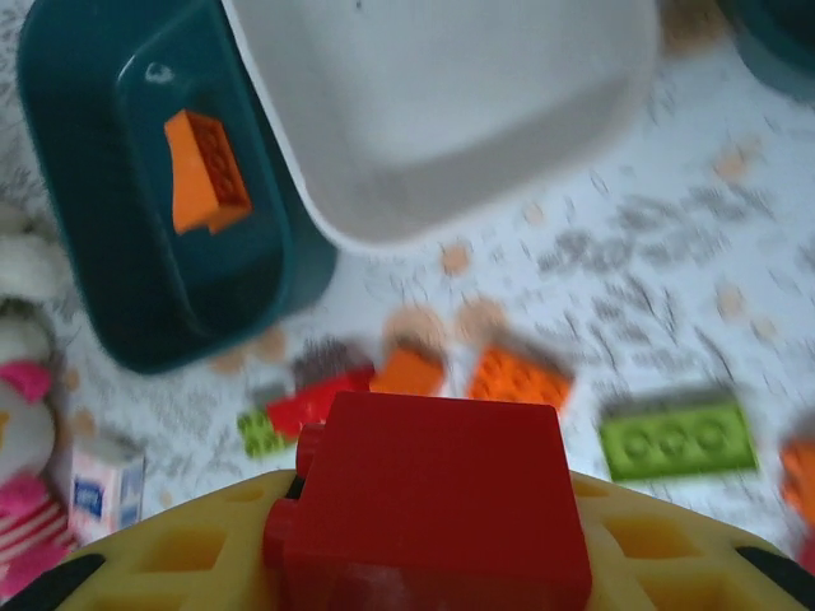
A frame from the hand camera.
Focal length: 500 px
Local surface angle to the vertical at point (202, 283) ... 90 deg
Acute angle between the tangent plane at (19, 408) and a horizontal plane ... 84 deg
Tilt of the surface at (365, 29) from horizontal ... 2 deg
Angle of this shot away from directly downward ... 24 deg
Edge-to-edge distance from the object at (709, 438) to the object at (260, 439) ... 0.184 m
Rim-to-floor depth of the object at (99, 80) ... 0.063 m
